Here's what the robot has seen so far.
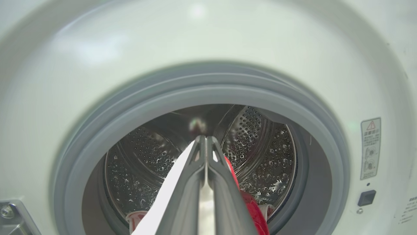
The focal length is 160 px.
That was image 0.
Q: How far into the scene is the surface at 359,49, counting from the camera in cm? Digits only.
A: 11.6
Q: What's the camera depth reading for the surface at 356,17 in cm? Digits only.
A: 10.4
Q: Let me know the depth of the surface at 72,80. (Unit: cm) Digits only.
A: 11.4
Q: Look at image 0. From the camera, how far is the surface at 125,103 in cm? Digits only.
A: 11.6
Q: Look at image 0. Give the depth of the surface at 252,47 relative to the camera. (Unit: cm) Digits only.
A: 12.1
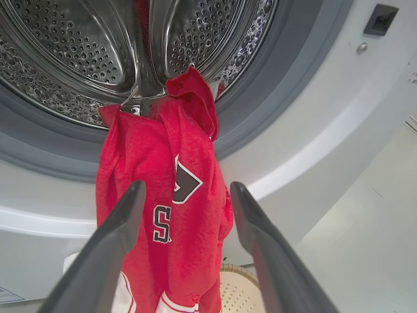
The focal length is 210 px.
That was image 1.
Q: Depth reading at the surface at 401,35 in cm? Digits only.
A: 17.4
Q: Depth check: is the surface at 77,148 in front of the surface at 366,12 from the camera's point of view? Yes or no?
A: No.
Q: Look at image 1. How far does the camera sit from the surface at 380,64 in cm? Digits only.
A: 19.0
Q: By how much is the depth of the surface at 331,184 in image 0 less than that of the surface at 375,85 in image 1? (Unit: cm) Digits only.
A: 3.8
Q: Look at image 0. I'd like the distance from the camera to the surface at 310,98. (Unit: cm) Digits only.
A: 13.5
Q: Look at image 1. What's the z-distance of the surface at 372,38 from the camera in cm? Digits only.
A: 17.8
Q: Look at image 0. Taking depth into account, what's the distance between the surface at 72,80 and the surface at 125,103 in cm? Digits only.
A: 4.3
